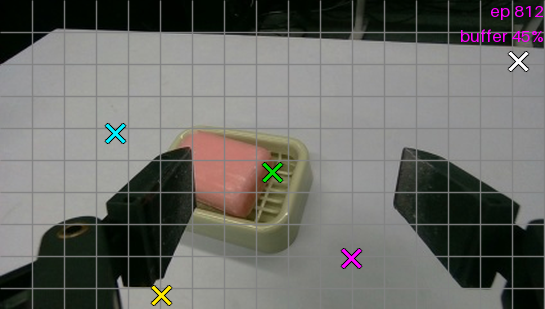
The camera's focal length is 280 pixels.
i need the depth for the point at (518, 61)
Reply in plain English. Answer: Its depth is about 28.7 cm.
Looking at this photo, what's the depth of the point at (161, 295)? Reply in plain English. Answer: Estimated at 19.8 cm.
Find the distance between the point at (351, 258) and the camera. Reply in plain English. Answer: Roughly 19.3 cm.
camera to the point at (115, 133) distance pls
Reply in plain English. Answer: 32.1 cm.
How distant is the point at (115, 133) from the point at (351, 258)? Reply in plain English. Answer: Estimated: 28.6 cm.
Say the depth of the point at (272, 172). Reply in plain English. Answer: The point at (272, 172) sits about 21.9 cm away.
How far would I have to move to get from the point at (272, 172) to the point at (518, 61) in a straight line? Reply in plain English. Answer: They're about 28.6 cm apart.
